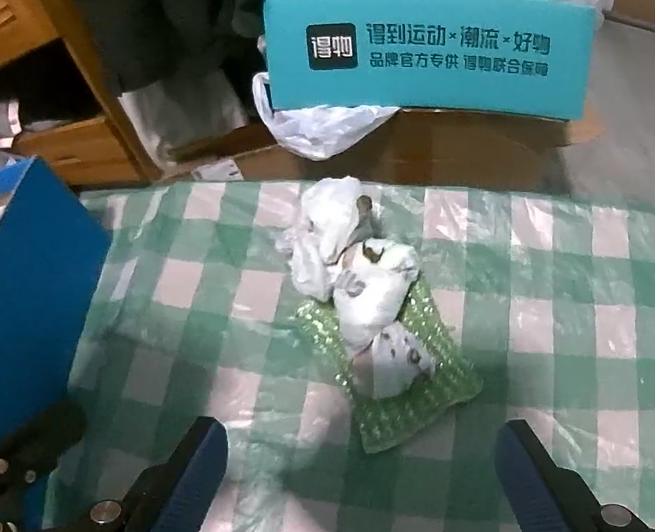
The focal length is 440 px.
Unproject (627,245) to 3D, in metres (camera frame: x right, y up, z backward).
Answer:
(0.206, 0.020, -0.252)

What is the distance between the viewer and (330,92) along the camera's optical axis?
0.449m

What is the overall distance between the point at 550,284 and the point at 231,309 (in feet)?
0.688

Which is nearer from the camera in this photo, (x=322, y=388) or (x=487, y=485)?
(x=487, y=485)

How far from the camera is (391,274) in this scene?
0.226 meters

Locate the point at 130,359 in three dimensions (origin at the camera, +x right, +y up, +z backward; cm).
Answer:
(-13.2, -5.9, -26.6)

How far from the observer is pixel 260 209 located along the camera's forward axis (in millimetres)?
314

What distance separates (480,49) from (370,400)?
0.357 m

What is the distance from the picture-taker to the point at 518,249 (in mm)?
267

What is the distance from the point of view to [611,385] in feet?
0.723

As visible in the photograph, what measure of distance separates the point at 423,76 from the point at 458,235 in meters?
0.227

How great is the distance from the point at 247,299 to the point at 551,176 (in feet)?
2.338

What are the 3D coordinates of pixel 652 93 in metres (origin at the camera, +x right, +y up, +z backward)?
(0.855, 0.500, -0.872)

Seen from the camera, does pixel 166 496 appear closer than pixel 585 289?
Yes

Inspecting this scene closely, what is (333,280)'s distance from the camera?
24.1 centimetres

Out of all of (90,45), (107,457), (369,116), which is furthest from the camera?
(90,45)

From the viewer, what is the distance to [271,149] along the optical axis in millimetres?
684

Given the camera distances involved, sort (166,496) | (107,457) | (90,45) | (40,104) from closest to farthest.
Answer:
(166,496) → (107,457) → (90,45) → (40,104)

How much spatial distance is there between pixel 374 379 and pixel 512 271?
0.118 metres

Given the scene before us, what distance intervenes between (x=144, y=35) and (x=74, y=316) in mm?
398

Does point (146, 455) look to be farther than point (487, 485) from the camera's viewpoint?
Yes

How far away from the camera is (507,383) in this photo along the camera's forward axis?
23.7 cm

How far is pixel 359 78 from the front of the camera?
1.424 feet
